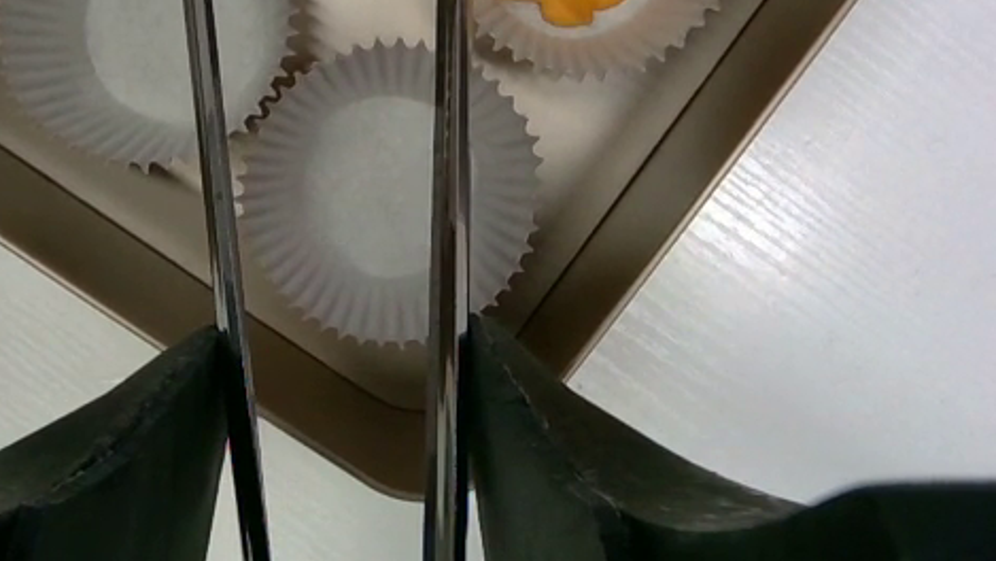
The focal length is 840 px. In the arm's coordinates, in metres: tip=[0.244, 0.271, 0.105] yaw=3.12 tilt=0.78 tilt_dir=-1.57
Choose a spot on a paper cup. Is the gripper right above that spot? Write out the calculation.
Paper cup: at (336, 198)
Going straight down, the gripper lands at: (362, 282)
Error right in the picture ≈ -0.006 m
Error up in the picture ≈ 0.022 m
Picture right, in the arm's axes = (cos(yaw), sin(yaw)) = (cos(3.12), sin(3.12)) = (-1.000, 0.022)
Picture up, in the arm's axes = (-sin(yaw), cos(yaw)) = (-0.022, -1.000)
Move = error right * picture right + error up * picture up = -0.006 * (-1.000, 0.022) + 0.022 * (-0.022, -1.000) = (0.006, -0.022) m
New position = tip + move = (0.244, 0.271) + (0.006, -0.022) = (0.250, 0.249) m
Length of the move = sqrt(0.006^2 + (-0.022)^2) = 0.023 m
Lined up (within 0.02 m)? 0.023 >= 0.02, so no
